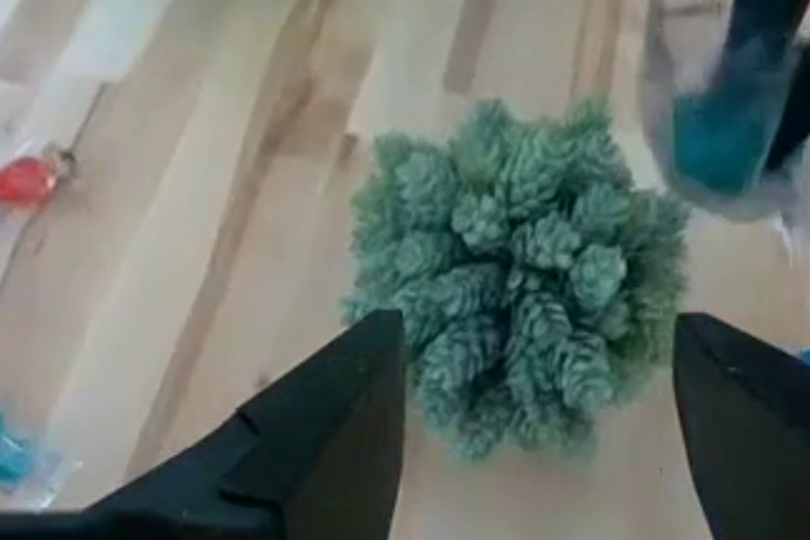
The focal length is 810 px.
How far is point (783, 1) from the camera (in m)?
0.116
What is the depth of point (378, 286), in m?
0.313
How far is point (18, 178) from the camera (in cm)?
42.4
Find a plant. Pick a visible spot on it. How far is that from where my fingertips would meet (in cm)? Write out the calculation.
Where the fingertips would meet: at (544, 346), depth ≈ 11.0 cm
Plant: at (516, 246), depth ≈ 29.7 cm
Ahead = object depth - fingertip depth = 29.7 - 11.0 = 18.7 cm
Right of the fingertips ≈ 0.7 cm
Down from the fingertips ≈ -0.4 cm
Total distance = sqrt(ahead^2 + right^2 + down^2) = sqrt(18.7^2 + 0.7^2 + (-0.4)^2) = 18.7 cm
